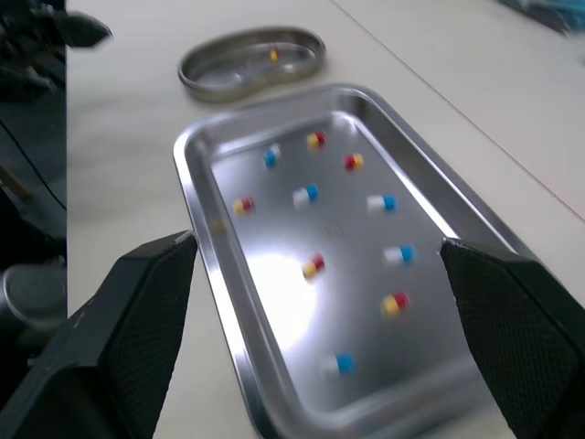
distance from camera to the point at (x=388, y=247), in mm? 275 millimeters
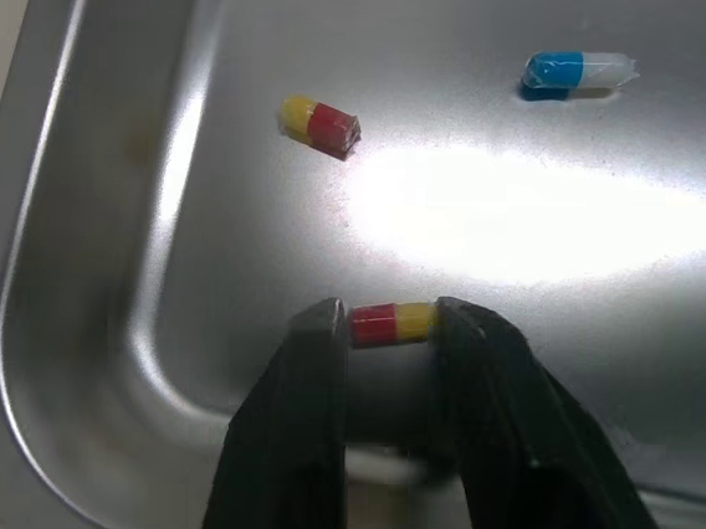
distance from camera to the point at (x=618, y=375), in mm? 99 millimeters
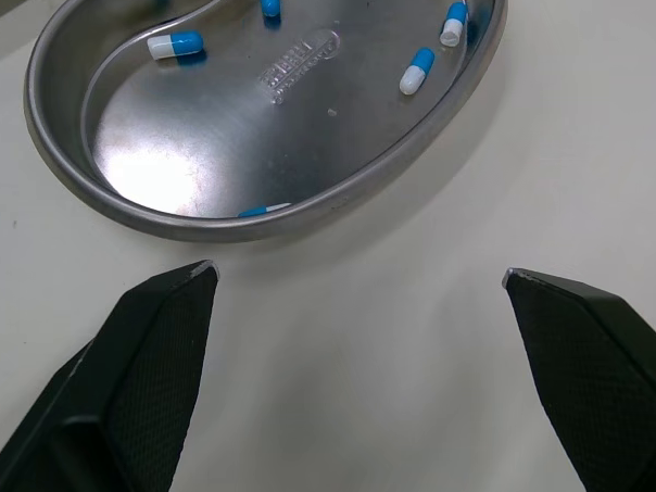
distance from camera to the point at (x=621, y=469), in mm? 63 millimeters
